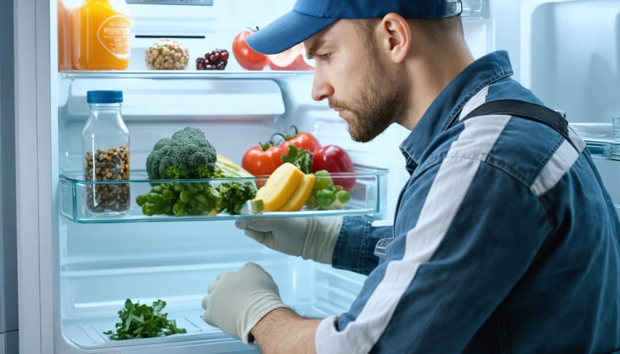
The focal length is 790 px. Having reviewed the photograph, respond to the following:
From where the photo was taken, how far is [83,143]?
1.69 meters

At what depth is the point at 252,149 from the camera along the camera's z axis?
194 centimetres

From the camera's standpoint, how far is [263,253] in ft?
7.04

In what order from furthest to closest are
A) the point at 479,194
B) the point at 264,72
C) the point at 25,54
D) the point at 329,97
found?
the point at 264,72
the point at 25,54
the point at 329,97
the point at 479,194

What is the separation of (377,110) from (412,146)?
7 centimetres

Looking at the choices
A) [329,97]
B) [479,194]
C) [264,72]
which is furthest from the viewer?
[264,72]

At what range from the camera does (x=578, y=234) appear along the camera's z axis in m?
0.94

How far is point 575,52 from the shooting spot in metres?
1.47

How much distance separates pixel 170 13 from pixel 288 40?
847 millimetres

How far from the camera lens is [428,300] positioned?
35.0 inches

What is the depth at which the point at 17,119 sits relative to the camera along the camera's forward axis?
154 centimetres

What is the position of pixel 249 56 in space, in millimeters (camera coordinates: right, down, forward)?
(-147, -294, 1929)

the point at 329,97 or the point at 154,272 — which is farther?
the point at 154,272

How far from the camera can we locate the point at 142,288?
6.68ft

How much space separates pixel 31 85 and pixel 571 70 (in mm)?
1031

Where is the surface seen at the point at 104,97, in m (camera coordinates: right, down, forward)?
(-0.42, -0.16, 1.63)

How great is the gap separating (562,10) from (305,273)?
1050 millimetres

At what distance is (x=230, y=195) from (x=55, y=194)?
1.14ft

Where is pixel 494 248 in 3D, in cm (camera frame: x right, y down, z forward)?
(21, 8, 88)

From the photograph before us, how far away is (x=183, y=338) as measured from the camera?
1.76 metres

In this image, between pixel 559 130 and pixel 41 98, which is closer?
pixel 559 130

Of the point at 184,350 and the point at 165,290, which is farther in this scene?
the point at 165,290

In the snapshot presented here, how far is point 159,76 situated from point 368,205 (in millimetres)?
583
